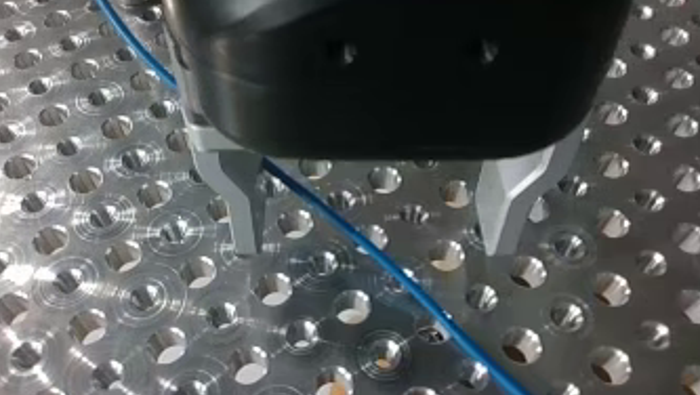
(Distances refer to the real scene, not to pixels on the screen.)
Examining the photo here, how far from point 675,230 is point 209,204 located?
12.4 centimetres

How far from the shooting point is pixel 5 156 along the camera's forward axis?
0.181 m

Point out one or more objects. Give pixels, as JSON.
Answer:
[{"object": "blue cable", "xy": [421, 301]}]

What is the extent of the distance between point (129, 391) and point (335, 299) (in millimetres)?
52

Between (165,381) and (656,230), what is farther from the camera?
(656,230)

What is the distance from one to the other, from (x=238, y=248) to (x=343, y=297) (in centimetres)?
2.9

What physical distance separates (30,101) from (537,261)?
155 mm

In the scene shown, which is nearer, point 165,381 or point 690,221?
point 165,381

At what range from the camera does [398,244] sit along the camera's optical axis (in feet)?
0.546

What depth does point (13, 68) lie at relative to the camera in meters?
0.201

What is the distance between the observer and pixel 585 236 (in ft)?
0.555

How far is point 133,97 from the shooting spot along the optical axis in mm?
195

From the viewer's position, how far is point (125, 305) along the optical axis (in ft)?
0.510

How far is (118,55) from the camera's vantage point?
0.676 feet

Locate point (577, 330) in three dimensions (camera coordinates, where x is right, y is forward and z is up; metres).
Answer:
(0.054, 0.154, -0.032)

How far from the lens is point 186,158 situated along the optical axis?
0.182 m

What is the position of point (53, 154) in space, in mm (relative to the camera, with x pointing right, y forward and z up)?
(-85, 182, 12)

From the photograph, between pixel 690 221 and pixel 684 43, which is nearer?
pixel 690 221
